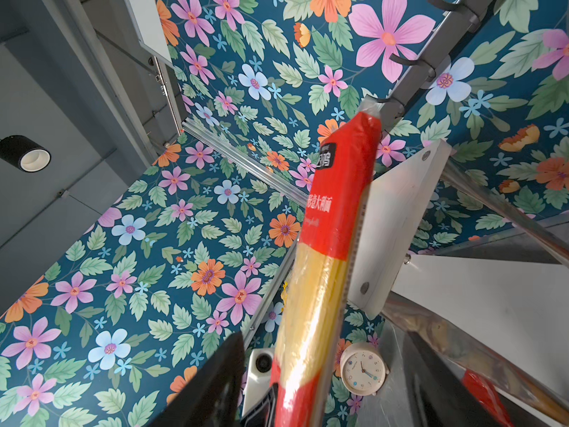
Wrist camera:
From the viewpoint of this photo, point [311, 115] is 578 mm away.
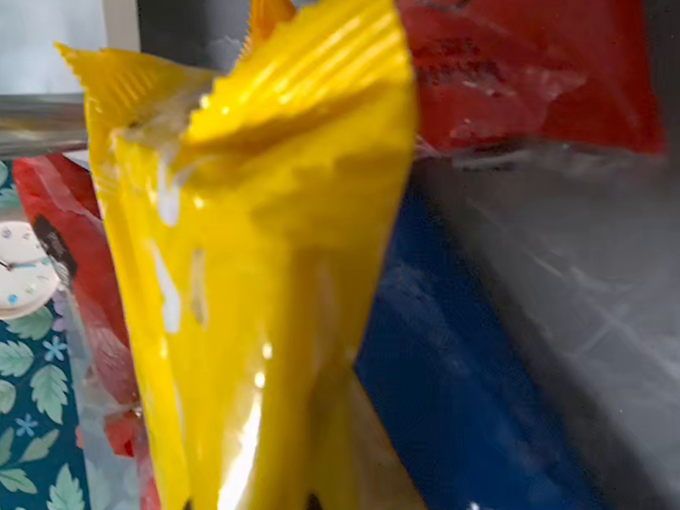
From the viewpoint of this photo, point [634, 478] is 156 mm away.
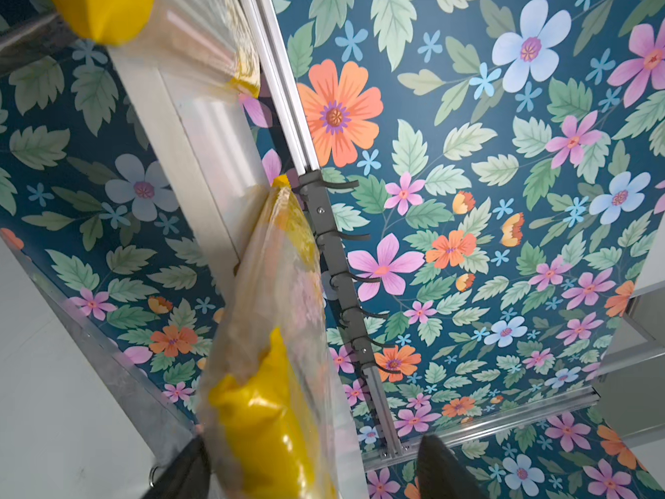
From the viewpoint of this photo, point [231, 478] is 73 mm away.
